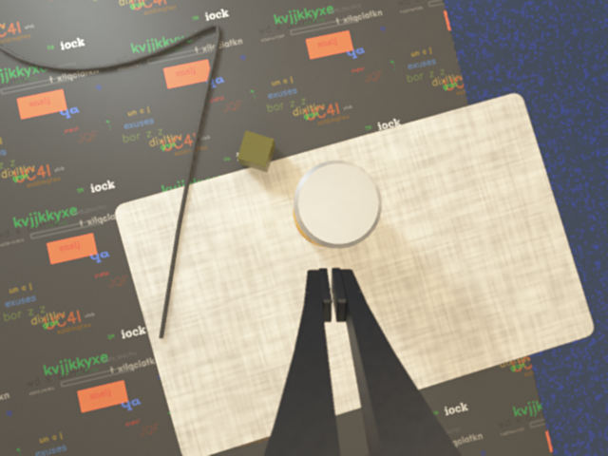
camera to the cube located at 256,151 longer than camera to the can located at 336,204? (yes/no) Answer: Yes.
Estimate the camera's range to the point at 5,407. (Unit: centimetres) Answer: 39.8 cm.
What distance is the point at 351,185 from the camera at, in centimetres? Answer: 30.7 cm.
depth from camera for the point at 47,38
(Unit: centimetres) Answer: 41.4 cm.
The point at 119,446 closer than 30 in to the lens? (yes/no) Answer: Yes.
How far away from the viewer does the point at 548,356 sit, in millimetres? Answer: 1045 mm.
